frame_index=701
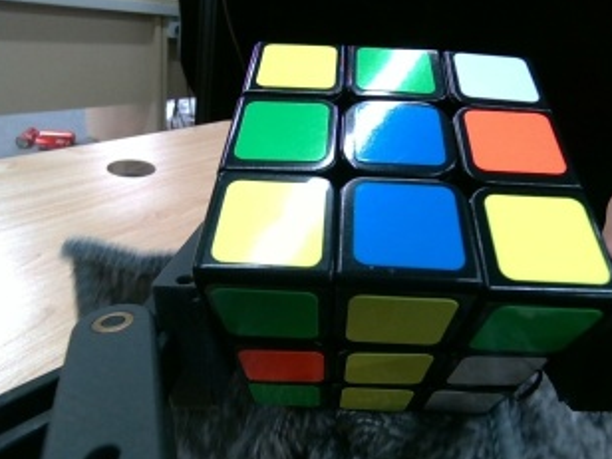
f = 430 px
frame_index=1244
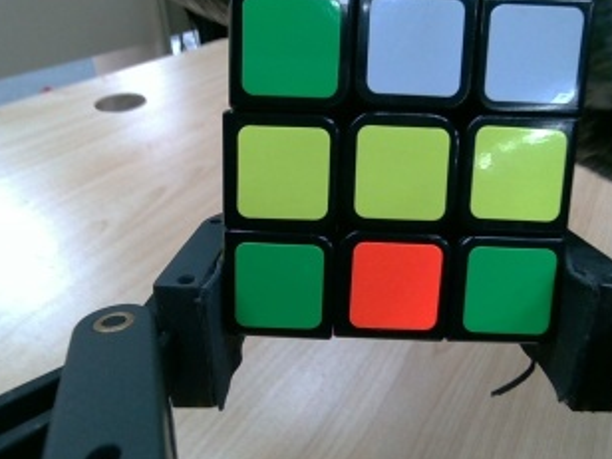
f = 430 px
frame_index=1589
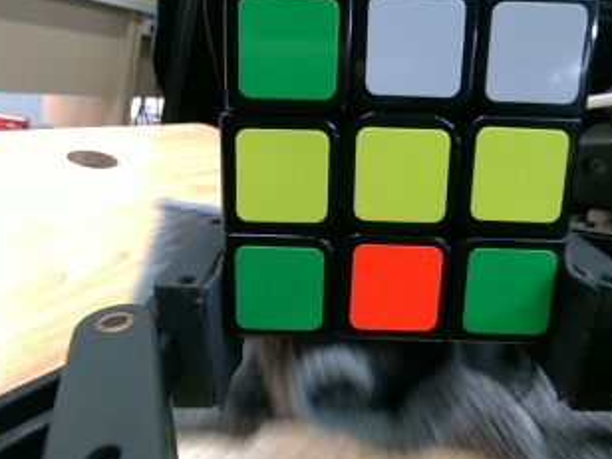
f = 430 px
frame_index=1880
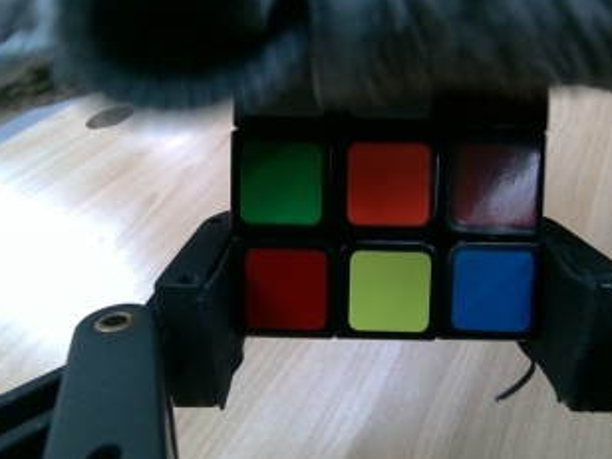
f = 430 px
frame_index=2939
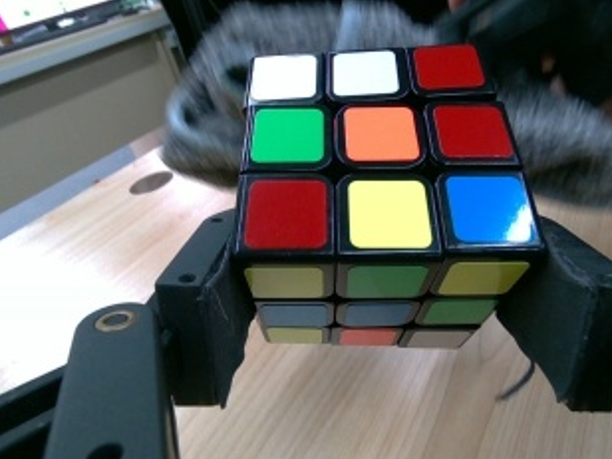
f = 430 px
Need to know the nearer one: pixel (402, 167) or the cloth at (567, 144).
pixel (402, 167)
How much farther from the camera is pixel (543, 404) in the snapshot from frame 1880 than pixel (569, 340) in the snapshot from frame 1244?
3.1 inches
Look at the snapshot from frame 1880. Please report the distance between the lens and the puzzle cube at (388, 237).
~3.3 inches
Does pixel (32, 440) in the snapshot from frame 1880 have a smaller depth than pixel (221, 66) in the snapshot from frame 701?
yes
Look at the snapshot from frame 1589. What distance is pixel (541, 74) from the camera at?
~2.8 inches
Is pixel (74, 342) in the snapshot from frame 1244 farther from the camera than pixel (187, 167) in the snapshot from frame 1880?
no
